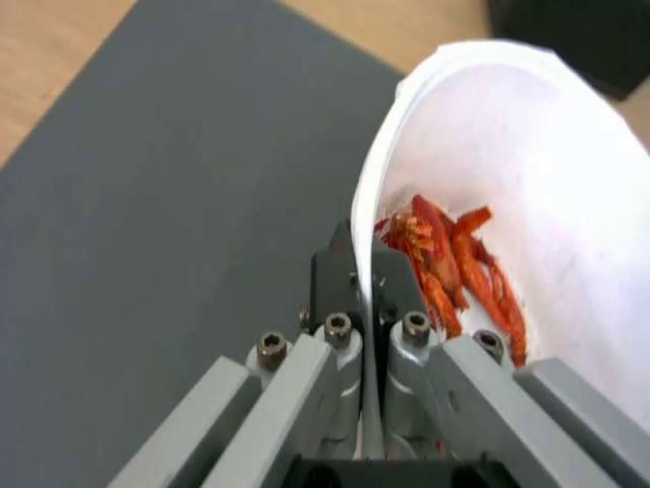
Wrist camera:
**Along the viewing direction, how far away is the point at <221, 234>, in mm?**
Roughly 223 mm

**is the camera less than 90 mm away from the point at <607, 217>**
No

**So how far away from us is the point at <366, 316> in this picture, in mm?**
Roughly 112 mm

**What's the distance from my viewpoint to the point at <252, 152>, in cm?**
Roughly 25.5 cm

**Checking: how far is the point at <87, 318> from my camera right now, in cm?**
Roughly 18.2 cm

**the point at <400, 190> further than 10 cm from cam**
Yes

